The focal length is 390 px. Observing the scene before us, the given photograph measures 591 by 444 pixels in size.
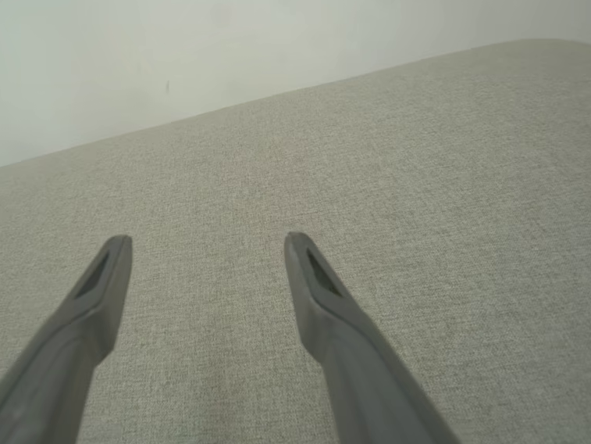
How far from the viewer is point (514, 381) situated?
170 mm

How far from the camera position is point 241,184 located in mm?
287

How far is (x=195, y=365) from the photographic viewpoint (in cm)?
18.4

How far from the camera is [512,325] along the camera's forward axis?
0.612 ft

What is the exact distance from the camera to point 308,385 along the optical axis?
174 mm

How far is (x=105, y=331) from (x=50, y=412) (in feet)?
0.080

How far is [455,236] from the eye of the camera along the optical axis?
0.747 ft

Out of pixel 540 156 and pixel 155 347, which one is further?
pixel 540 156

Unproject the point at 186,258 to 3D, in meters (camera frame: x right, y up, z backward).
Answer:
(-0.068, -0.023, -0.235)

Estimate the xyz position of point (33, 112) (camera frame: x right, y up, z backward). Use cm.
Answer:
(-42.9, 18.3, -56.9)

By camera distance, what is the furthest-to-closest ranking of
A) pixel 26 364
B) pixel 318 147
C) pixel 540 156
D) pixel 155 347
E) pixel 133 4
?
1. pixel 133 4
2. pixel 318 147
3. pixel 540 156
4. pixel 155 347
5. pixel 26 364

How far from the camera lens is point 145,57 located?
55.3 cm

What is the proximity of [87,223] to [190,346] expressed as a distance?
0.497 feet

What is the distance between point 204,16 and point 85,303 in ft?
1.838

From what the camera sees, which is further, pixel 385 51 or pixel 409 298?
pixel 385 51

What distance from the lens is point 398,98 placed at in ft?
1.217

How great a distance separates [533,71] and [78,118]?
0.604 metres

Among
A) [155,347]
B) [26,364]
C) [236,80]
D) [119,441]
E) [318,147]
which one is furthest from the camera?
[236,80]

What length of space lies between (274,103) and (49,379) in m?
0.392

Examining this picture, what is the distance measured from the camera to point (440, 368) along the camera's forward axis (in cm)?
17.5

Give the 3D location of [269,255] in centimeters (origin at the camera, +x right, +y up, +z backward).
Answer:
(-1.6, -2.0, -23.0)

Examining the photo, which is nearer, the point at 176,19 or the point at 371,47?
the point at 176,19

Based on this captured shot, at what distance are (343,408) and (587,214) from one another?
0.713 ft
